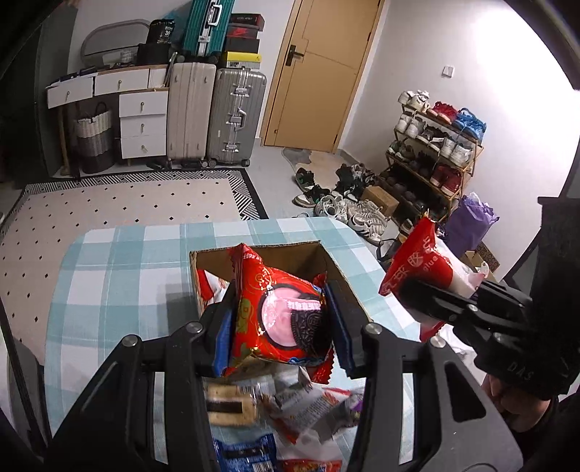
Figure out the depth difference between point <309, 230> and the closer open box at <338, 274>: About 0.27 m.
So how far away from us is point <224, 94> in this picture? About 1.47 m from the camera.
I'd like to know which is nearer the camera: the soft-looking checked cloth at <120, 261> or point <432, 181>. Going with the soft-looking checked cloth at <120, 261>.
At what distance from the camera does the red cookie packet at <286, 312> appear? Around 0.09 m.
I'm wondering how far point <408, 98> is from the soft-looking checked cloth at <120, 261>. I'd say 2.27 m.
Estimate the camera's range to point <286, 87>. The depth is 2.48 m.
